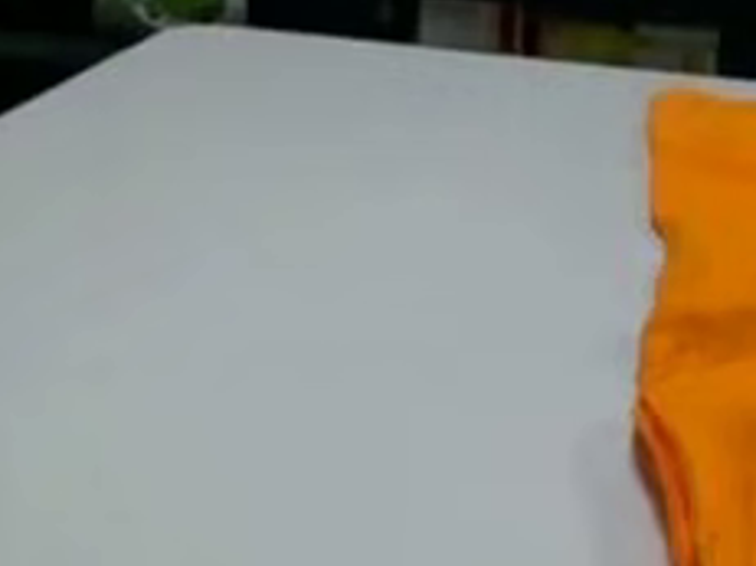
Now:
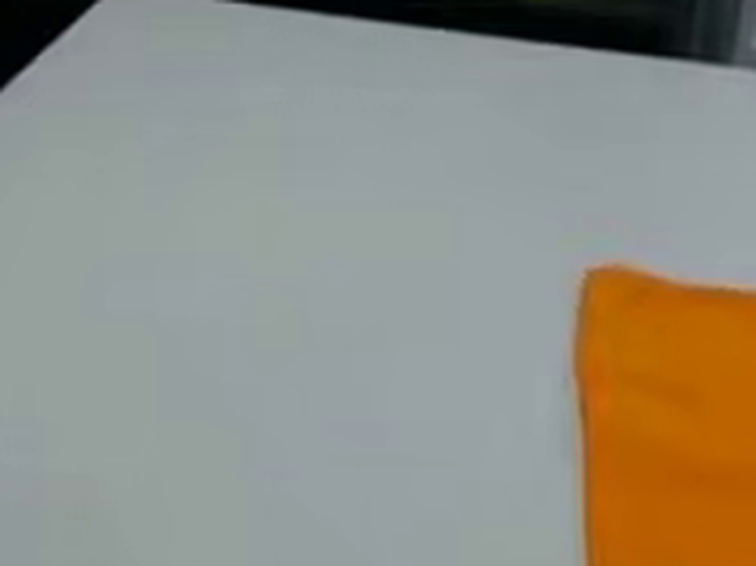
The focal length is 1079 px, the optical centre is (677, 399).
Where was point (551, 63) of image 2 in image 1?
[624, 84]
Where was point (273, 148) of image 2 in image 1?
[323, 145]
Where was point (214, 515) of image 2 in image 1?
[202, 462]
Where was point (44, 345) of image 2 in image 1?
[42, 301]
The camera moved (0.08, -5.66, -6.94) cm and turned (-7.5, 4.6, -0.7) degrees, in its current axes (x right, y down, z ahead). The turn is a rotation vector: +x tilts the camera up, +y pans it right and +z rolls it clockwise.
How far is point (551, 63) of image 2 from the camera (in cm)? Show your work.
Same point in image 1: (624, 84)
Lens distortion: small
Corrected for the turn = (624, 84) rotated by (7.5, -4.6, 0.7) degrees = (537, -81)
Shift in y = -81 - 63 = -144 px
Pixels from centre = -81 - 399 = -480 px
Depth = (focal length * move down - pixels from centre * move ahead) / shift = (1079 * (-5.66) - (-480) * (-6.94)) / (-144) = (-6107.14 - 3331.2) / (-144) = -9438.34 / (-144) = 65.5 cm
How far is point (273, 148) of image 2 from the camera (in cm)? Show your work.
Same point in image 1: (323, 145)
Lens distortion: small
Corrected for the turn = (323, 145) rotated by (7.5, -4.6, 0.7) degrees = (211, -26)
Shift in y = -26 - 148 = -174 px
Pixels from centre = -26 - 399 = -425 px
Depth = (focal length * move down - pixels from centre * move ahead) / shift = (1079 * (-5.66) - (-425) * (-6.94)) / (-174) = (-6107.14 - 2949.5) / (-174) = -9056.64 / (-174) = 52.0 cm
